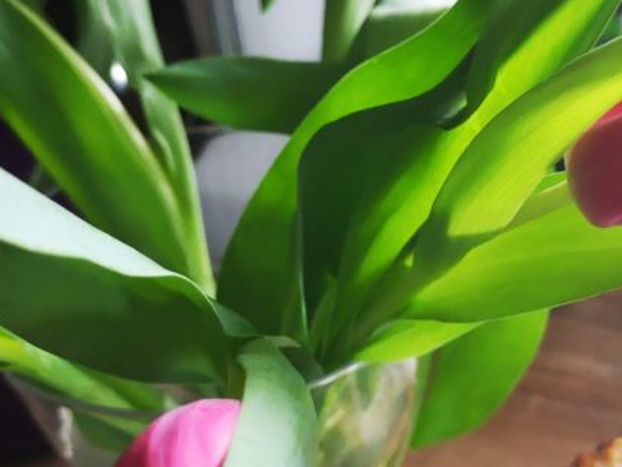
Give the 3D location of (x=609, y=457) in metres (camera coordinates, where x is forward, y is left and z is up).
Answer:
(0.42, -0.11, -0.08)

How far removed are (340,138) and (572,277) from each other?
60 mm

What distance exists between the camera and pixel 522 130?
0.75ft

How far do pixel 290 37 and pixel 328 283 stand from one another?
0.35m

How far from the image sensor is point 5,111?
0.31 meters

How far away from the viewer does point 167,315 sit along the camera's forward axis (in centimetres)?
26

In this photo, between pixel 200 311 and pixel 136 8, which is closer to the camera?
pixel 200 311

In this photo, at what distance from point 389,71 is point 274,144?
0.33 metres

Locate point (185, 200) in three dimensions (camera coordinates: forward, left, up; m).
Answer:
(0.37, 0.04, 0.01)

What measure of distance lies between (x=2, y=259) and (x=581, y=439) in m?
0.36

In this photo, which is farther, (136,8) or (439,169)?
(136,8)

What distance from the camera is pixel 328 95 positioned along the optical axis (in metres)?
0.27

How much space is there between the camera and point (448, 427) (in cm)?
42

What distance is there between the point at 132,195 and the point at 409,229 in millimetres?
75

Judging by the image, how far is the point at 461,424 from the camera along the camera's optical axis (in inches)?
16.5

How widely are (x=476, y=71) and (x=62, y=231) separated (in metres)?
0.09

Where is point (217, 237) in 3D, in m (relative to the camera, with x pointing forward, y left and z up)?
(0.55, 0.04, 0.00)

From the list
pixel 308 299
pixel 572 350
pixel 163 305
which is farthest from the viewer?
pixel 572 350

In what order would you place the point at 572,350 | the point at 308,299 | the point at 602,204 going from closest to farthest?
the point at 602,204 → the point at 308,299 → the point at 572,350

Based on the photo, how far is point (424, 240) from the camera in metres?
0.26

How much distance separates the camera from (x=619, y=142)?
0.67 ft

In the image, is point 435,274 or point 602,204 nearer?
point 602,204

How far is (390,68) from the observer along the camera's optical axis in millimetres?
267
